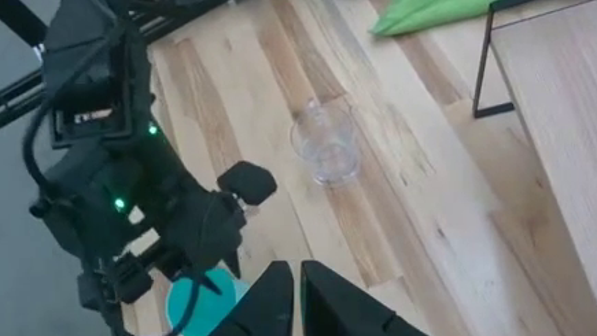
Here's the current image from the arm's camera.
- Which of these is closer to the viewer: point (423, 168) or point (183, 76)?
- It's point (423, 168).
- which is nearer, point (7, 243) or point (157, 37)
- Looks like point (157, 37).
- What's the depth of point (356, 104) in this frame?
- Point (356, 104) sits about 633 millimetres away.
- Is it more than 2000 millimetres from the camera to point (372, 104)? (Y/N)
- N
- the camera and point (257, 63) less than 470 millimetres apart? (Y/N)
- N
